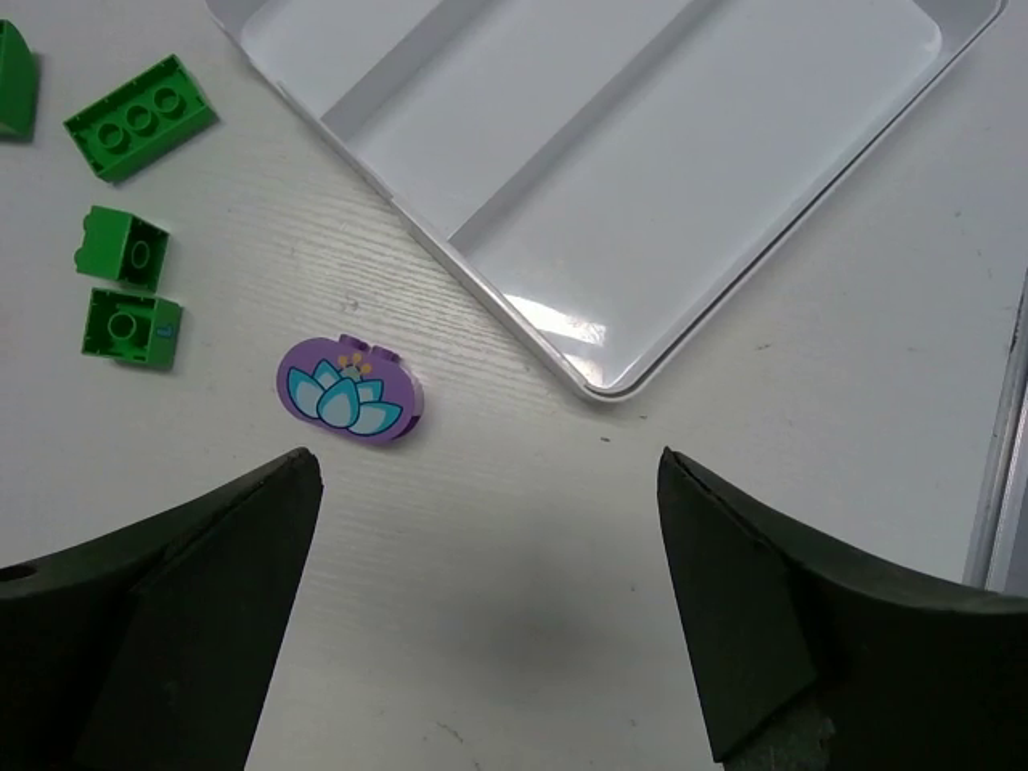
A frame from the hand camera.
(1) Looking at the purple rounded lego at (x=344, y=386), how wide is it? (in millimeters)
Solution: 43 millimeters
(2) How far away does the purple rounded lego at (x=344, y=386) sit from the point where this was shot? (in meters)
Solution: Roughly 0.283 meters from the viewpoint.
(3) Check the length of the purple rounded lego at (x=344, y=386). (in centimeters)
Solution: That's around 6.6 centimeters.
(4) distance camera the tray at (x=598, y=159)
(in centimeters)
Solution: Approximately 31.2 centimeters.
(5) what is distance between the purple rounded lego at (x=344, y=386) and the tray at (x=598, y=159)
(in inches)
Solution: Straight line: 6.5 inches.
